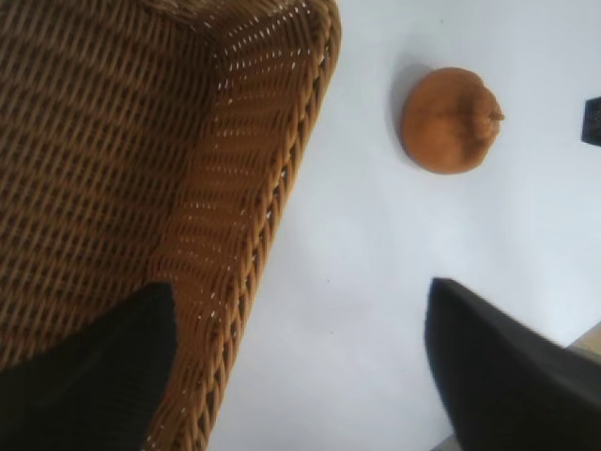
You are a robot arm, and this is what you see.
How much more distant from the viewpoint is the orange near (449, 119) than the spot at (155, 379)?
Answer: 0.275m
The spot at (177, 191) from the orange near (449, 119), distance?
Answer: 0.217m
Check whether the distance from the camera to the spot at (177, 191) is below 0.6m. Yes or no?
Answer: yes
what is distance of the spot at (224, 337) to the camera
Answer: 0.237m
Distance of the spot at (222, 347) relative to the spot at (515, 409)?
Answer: 0.178m
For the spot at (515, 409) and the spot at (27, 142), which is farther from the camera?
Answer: the spot at (27, 142)
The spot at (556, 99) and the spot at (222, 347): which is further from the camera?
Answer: the spot at (556, 99)
